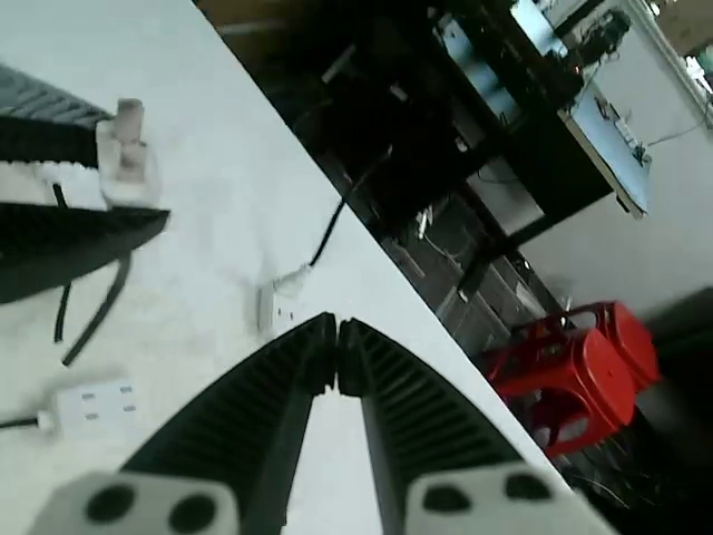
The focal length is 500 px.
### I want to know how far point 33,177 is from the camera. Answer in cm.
About 37.1 centimetres.

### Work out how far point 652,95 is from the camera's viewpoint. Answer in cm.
Its depth is about 161.2 centimetres.

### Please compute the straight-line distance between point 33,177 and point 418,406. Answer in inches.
My estimate is 14.9 inches.

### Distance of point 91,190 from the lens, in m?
Looks like 0.394 metres.

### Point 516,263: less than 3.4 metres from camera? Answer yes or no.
yes

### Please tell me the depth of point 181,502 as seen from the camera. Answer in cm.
7.2 centimetres from the camera.

